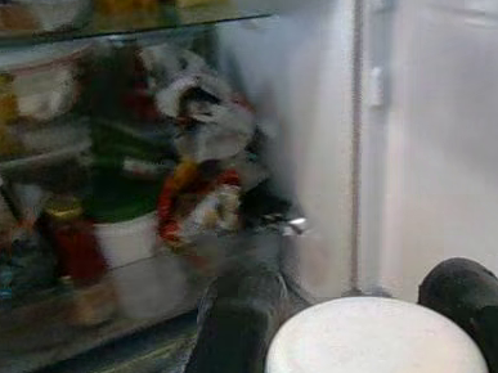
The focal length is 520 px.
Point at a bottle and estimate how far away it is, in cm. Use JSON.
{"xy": [72, 233], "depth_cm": 56.8}
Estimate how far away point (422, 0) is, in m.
0.380
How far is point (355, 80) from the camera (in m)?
0.491
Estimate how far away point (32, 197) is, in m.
0.558
